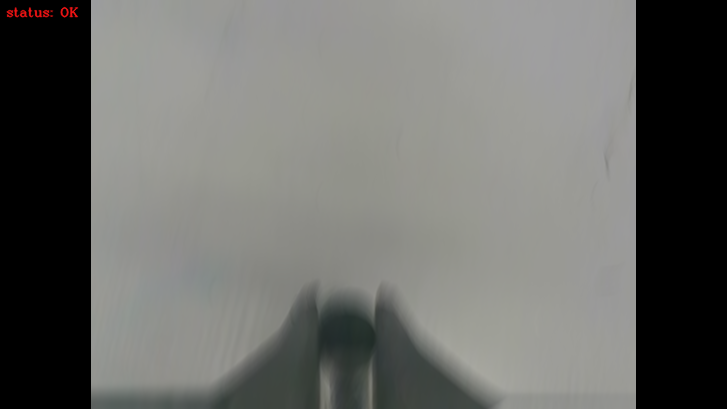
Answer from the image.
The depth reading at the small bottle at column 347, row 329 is 126 mm.
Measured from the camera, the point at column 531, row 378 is 257 mm away.
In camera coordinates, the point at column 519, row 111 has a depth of 289 mm.
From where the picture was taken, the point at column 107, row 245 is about 253 mm away.
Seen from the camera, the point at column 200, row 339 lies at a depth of 247 mm.
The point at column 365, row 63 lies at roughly 287 mm from the camera.
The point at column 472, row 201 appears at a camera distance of 275 mm.
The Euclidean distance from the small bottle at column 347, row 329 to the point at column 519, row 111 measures 203 mm.
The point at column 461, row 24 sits 297 mm from the camera.
